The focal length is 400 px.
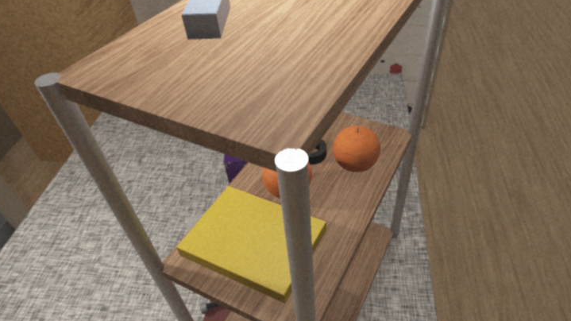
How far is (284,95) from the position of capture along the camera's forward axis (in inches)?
12.75

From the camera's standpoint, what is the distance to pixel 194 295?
900 millimetres

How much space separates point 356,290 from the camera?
33.62 inches

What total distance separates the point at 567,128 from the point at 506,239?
916 mm

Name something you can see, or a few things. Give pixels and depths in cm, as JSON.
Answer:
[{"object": "block", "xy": [206, 12], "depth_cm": 38.6}, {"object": "box", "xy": [245, 242], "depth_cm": 56.8}]

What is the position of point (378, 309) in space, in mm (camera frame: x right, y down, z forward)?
(199, 318, 839)

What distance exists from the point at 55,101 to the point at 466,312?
1.49 metres

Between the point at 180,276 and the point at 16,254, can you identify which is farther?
the point at 16,254

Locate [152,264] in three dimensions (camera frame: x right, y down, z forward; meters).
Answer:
(-0.179, 0.140, 0.551)

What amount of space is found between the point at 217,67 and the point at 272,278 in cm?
28.9

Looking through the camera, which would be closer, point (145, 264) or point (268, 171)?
point (145, 264)

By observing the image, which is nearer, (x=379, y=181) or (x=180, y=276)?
(x=180, y=276)

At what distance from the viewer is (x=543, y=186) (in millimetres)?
1825

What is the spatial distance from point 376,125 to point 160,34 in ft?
1.54

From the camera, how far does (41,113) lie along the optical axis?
6.479 ft

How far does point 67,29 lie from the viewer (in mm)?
1645

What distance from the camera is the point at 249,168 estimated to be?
711mm

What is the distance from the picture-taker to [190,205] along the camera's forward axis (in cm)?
109.8
